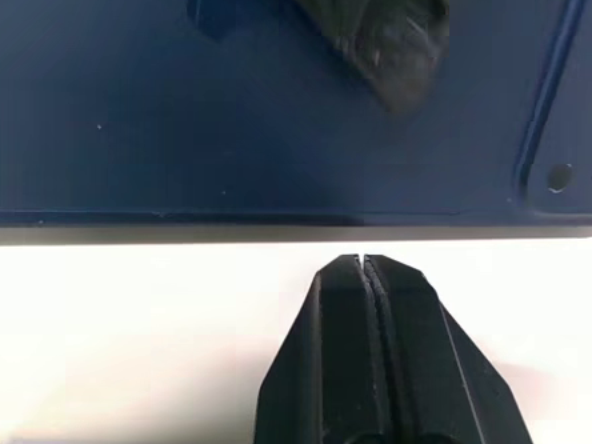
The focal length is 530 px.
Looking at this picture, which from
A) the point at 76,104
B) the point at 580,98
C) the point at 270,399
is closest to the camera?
the point at 270,399

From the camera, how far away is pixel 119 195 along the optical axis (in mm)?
99

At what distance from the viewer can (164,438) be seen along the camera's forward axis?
0.109 meters

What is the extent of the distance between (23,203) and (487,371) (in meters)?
0.082

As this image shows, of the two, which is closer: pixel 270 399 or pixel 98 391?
pixel 270 399

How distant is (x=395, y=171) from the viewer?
0.110 metres

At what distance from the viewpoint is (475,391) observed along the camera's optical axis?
0.063m

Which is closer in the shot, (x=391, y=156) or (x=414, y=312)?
(x=414, y=312)

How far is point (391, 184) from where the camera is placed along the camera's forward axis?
0.367ft

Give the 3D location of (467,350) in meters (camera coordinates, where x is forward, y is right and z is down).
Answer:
(0.069, 0.023, 0.017)

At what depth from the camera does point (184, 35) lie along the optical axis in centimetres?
9.0

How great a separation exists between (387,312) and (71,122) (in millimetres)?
61

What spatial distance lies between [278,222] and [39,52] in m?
0.051

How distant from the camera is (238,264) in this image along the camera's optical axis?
4.31 inches

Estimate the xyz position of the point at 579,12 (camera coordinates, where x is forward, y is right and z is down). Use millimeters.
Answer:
(111, 61, -45)

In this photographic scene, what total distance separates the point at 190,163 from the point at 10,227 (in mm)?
35

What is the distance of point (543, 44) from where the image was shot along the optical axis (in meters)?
0.112

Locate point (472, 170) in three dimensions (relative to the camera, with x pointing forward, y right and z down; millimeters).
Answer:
(119, 41, -12)

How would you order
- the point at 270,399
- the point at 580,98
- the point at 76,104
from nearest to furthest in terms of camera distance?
the point at 270,399, the point at 76,104, the point at 580,98

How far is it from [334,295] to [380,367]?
0.015m

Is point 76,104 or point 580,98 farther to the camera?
point 580,98

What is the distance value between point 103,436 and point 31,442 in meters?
0.016

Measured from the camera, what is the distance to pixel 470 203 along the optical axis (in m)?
0.123
